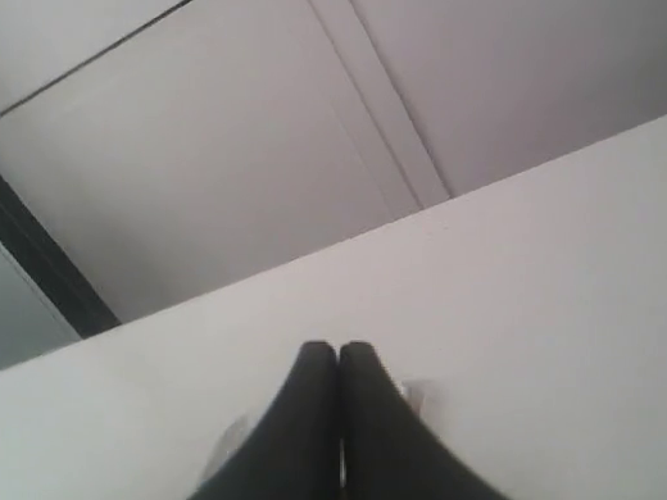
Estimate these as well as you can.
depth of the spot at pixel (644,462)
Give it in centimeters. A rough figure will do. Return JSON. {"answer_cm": 39}
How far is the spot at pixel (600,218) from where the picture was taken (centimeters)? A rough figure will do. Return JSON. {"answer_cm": 61}
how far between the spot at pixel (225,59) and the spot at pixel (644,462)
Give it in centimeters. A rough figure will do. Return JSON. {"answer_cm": 86}
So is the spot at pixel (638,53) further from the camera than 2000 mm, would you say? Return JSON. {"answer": false}
